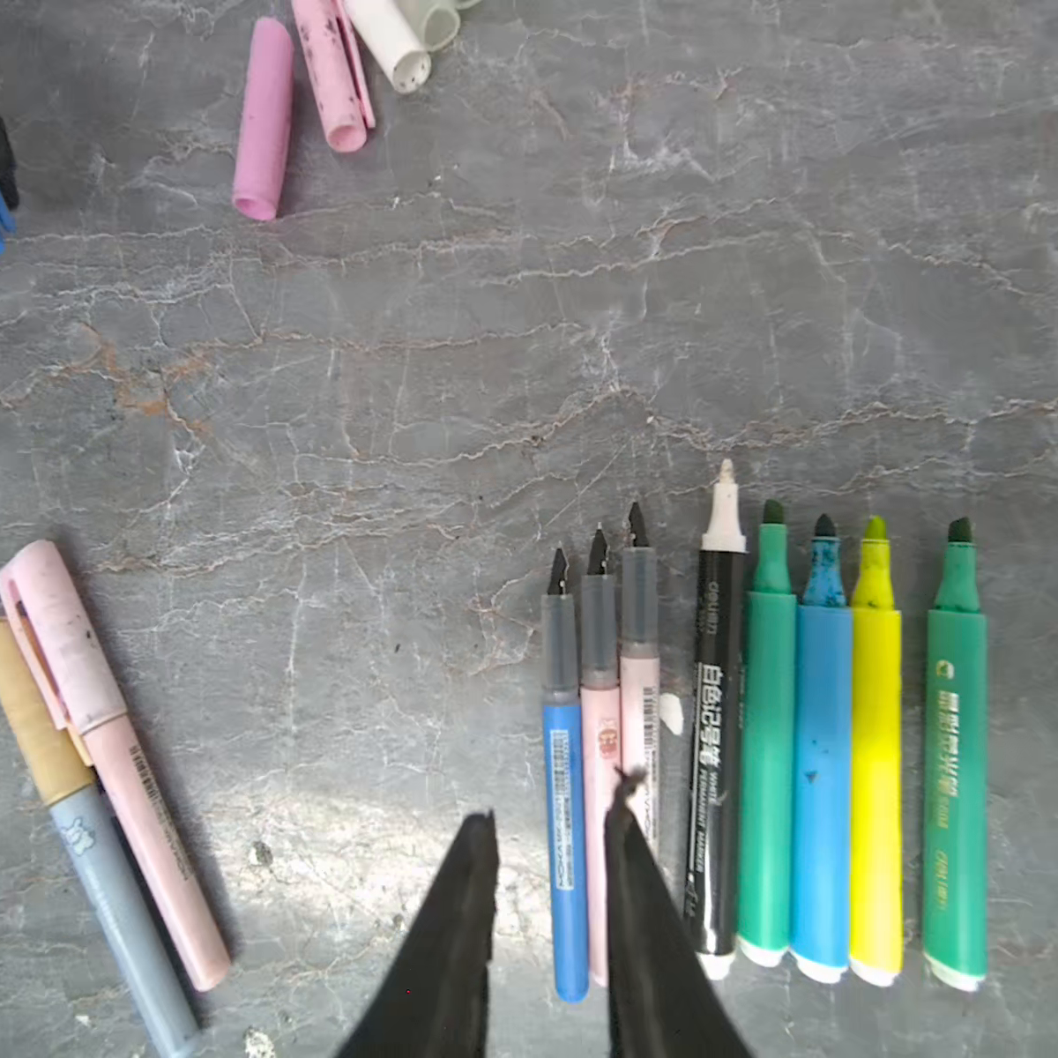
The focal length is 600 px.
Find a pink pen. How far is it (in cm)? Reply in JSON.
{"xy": [33, 582], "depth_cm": 18.3}
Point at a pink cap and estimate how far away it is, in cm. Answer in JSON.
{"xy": [263, 145], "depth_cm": 18.9}
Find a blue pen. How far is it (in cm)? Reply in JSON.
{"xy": [827, 619], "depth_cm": 17.3}
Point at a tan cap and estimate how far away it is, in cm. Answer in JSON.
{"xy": [63, 777], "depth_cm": 17.9}
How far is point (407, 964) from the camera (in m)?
0.065
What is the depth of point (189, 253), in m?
0.203
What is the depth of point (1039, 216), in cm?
19.6
